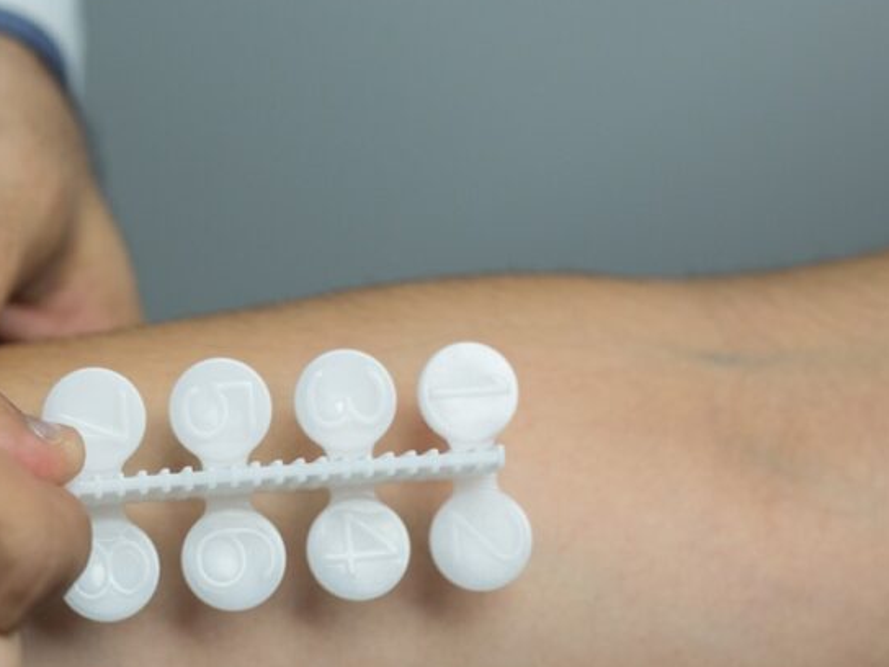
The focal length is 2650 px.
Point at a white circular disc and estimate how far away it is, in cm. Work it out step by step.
Position in the image: (221, 411)
Edge pixels: (216, 357), (224, 465)
Apparent size = √((224 - 216)² + (465 - 357)²) = 108 px
Actual size ≈ 1.8 cm
Depth = focal length · actual size / apparent size = 2650 · 1.8 / 108 = 44.2 cm
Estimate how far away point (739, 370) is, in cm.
50.4
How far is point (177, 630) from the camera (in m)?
0.478
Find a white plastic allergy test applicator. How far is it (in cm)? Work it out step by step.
Position in the image: (342, 470)
Edge pixels: (72, 489), (504, 463)
Apparent size = √((504 - 72)² + (489 - 463)²) = 433 px
Actual size ≈ 7.3 cm
Depth = focal length · actual size / apparent size = 2650 · 7.3 / 433 = 44.7 cm
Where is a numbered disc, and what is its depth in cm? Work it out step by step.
Position in the image: (343, 402)
Edge pixels: (340, 350), (348, 455)
Apparent size = √((348 - 340)² + (455 - 350)²) = 105 px
Actual size ≈ 1.8 cm
Depth = focal length · actual size / apparent size = 2650 · 1.8 / 105 = 45.4 cm
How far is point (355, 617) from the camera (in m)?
0.482
